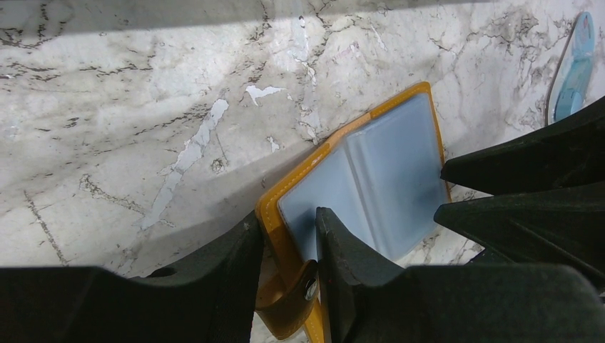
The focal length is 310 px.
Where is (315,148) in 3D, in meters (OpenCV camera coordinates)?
(0.006, -0.015, 0.170)

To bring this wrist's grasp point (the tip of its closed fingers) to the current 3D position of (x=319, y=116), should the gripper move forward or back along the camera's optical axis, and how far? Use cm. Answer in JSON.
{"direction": "forward", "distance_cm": 1.9}

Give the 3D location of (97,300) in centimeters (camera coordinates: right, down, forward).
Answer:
(-2.2, 1.3, 3.3)

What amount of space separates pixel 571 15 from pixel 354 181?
1.234 ft

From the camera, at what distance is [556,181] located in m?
0.191

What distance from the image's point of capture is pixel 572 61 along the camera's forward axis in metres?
0.368

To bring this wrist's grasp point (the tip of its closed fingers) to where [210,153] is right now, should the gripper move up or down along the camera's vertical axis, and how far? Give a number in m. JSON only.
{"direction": "up", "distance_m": 0.028}

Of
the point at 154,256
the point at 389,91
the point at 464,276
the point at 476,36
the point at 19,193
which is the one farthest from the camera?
the point at 476,36

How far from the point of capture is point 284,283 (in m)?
0.140

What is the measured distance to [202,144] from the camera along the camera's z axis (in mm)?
135

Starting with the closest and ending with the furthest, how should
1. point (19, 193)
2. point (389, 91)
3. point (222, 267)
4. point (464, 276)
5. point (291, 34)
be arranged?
point (464, 276)
point (222, 267)
point (19, 193)
point (291, 34)
point (389, 91)

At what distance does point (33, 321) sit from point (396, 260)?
0.671 ft

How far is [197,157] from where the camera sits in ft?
0.440

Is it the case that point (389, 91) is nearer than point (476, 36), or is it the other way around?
point (389, 91)

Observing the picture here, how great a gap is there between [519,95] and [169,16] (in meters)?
0.323

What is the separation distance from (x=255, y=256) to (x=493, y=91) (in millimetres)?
266

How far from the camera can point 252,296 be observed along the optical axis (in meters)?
0.110

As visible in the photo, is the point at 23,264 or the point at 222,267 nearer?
the point at 222,267

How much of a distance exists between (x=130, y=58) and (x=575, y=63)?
1.569 feet

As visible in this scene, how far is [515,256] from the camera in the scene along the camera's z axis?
0.171 m

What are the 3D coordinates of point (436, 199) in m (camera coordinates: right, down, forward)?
(0.094, 0.017, 0.223)

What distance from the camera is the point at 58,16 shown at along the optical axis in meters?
0.102

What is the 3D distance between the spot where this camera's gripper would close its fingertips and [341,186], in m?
0.036

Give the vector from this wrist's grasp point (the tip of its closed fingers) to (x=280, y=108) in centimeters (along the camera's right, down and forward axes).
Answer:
(-0.5, -5.2, 0.5)

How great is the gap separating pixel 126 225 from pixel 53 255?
25mm

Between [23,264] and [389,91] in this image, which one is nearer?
[23,264]

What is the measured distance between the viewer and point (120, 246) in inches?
4.77
